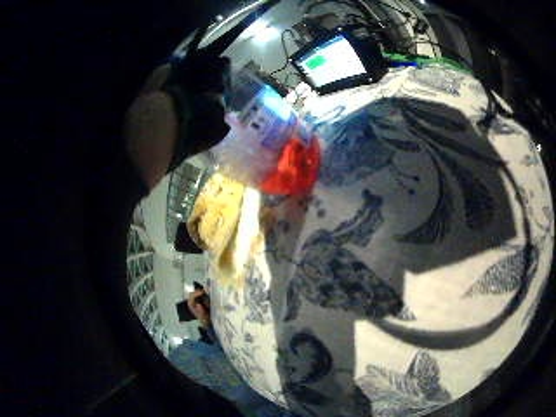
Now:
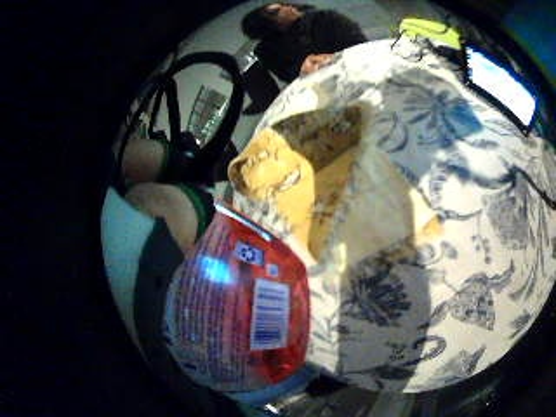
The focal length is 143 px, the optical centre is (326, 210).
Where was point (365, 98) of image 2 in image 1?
hidden
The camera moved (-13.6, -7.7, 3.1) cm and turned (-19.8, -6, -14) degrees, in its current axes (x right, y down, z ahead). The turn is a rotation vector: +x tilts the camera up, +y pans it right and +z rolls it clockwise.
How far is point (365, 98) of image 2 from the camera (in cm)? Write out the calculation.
Match in image 1: hidden, so can't triangulate
Depth by eye ~ 17.5 cm
